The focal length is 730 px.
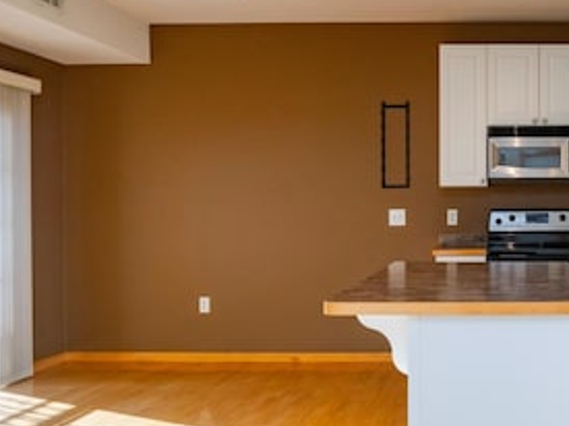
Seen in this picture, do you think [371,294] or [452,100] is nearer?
[371,294]

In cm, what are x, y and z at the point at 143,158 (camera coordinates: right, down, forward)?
(-100, -41, 563)

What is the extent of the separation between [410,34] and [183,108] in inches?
69.4

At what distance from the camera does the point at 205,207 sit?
5.54 metres

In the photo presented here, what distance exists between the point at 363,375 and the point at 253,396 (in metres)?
0.83

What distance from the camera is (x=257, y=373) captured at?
5123 mm

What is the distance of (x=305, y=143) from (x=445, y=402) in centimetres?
341

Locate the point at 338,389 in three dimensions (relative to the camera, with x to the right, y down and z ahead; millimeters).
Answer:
(352, 1096, 4567)

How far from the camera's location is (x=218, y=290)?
18.1ft

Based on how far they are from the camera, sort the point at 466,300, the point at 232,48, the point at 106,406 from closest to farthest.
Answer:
the point at 466,300
the point at 106,406
the point at 232,48

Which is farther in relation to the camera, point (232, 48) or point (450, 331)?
point (232, 48)

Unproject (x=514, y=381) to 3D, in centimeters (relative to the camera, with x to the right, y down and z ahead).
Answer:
(68, 50, 209)

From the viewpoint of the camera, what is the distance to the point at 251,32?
5.40 meters

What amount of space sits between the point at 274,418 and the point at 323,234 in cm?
167

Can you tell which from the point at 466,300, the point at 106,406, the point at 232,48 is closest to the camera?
the point at 466,300

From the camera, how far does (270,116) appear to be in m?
5.40

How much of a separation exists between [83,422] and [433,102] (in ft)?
9.87

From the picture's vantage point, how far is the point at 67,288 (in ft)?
18.9

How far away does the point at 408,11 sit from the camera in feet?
15.9

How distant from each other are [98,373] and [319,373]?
1516 mm

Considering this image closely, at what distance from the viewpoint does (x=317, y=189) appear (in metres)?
5.34

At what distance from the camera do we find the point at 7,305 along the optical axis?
16.8 ft

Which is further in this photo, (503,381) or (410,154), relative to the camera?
(410,154)
